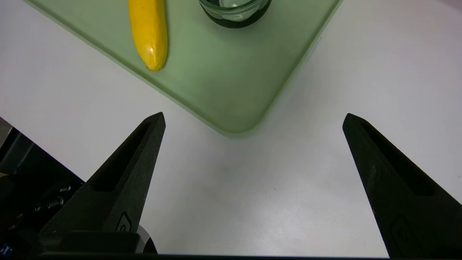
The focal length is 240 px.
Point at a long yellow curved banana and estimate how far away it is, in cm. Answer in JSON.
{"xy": [145, 34], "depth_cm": 23.4}
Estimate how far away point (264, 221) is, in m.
0.251
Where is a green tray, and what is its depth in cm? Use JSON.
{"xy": [223, 76], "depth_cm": 25.6}
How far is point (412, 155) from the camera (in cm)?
23.3
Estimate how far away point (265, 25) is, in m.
0.251
